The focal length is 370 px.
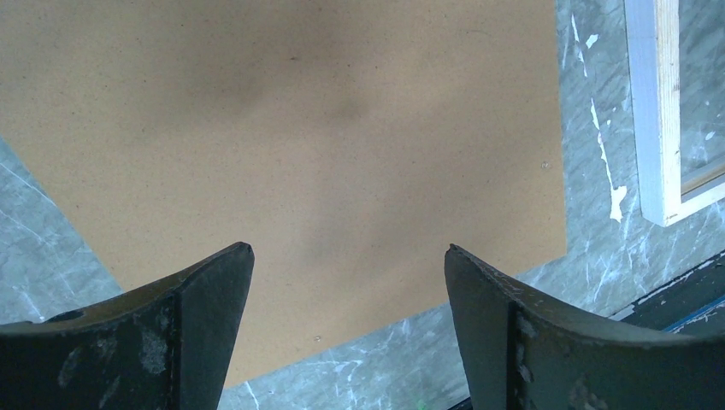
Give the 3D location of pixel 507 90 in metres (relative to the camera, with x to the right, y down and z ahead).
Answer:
(0.092, -0.074, 0.232)

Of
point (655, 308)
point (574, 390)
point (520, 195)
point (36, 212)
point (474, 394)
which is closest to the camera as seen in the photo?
point (574, 390)

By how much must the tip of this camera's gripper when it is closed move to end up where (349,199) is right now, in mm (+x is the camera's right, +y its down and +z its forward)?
(-2, -23, 92)

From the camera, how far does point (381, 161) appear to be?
0.23 metres

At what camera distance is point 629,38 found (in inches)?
9.16

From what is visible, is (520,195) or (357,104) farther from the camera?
(520,195)

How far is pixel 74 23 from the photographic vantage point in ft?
0.57

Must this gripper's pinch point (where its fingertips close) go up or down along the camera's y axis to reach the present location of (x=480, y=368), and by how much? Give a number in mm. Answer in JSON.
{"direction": "down", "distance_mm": 28}

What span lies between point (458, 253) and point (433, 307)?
18.1cm

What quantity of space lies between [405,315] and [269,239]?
0.417 ft

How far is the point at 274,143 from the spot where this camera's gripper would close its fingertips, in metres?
0.10

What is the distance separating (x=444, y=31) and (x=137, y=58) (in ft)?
0.54

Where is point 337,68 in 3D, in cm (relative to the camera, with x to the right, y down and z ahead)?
(-1.4, -7.8, 20.7)

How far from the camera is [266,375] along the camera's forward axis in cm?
29.1

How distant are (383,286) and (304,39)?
0.578 feet

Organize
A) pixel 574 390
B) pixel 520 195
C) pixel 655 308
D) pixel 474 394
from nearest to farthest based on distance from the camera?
pixel 574 390
pixel 474 394
pixel 520 195
pixel 655 308

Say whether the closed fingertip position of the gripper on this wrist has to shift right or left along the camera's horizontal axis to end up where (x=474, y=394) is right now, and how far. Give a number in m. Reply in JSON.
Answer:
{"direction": "right", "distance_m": 0.040}

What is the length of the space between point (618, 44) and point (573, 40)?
3.4 centimetres

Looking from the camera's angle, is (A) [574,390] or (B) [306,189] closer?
(A) [574,390]

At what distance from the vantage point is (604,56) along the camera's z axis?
23.6 cm

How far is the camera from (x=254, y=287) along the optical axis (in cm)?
25.5

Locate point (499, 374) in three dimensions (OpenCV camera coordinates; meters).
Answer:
(0.034, 0.041, 0.090)

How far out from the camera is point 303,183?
0.23 metres

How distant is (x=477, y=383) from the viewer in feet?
0.35

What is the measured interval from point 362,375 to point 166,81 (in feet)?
0.86

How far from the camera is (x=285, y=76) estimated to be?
0.664 feet

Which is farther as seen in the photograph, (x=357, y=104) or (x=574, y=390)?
(x=357, y=104)
